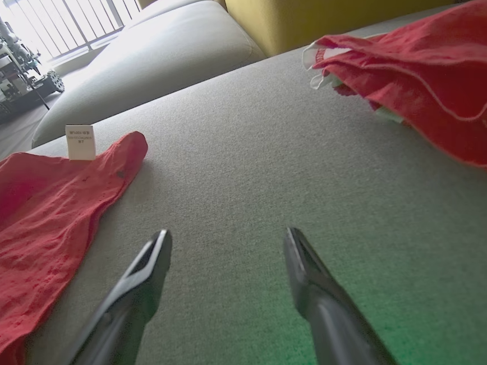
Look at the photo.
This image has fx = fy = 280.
proximity winner the label at x=78, y=132 vs the garment at x=472, y=72 - the garment
Distance (the garment at x=472, y=72, the label at x=78, y=132) - 267 mm
the label at x=78, y=132 est. width - 25 mm
